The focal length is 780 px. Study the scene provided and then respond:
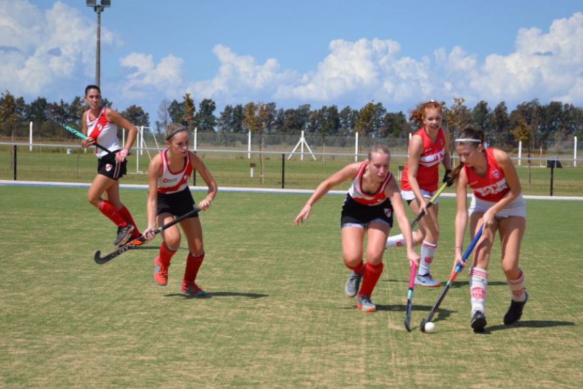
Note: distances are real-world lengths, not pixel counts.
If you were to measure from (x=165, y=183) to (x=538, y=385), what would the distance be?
4.00 m

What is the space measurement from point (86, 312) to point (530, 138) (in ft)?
174

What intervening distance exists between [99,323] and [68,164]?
34084mm

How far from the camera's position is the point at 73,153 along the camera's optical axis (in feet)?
173

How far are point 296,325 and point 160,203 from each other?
2.06m

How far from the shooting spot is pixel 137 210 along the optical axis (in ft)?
54.1

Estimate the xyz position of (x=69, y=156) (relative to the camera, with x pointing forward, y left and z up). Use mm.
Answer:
(47807, 13620, 2352)

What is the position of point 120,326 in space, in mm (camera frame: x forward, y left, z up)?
(6079, 1328, -1029)

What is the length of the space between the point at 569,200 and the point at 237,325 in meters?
19.6

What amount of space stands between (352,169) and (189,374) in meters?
2.63

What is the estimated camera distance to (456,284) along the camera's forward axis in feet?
27.9

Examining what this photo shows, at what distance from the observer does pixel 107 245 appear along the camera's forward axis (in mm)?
10913

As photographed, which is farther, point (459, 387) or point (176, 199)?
point (176, 199)

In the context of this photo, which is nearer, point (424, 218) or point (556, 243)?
point (424, 218)

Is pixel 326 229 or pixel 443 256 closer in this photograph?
pixel 443 256

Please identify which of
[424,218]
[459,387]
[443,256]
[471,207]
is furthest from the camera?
[443,256]

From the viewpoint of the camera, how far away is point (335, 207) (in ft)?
61.6

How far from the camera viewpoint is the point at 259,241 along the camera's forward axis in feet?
38.1

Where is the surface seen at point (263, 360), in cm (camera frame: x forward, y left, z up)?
(516, 19, -110)

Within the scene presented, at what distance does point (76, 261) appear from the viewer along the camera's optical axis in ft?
30.7

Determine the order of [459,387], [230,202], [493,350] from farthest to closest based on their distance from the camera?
[230,202] → [493,350] → [459,387]

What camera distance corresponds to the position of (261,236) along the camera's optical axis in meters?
12.3

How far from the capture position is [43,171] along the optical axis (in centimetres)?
3210
